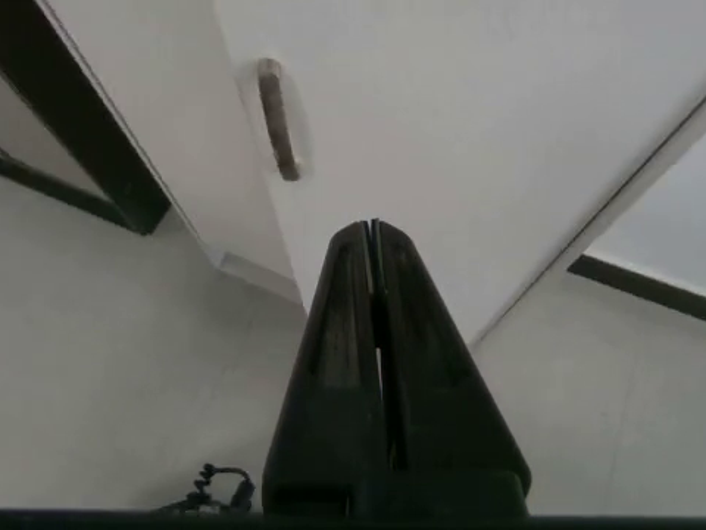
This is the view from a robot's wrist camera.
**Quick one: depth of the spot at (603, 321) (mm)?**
1015 millimeters

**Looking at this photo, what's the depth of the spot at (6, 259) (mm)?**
1152 millimeters

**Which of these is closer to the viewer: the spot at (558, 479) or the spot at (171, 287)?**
the spot at (558, 479)

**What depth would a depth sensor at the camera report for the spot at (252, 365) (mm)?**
1037 millimeters

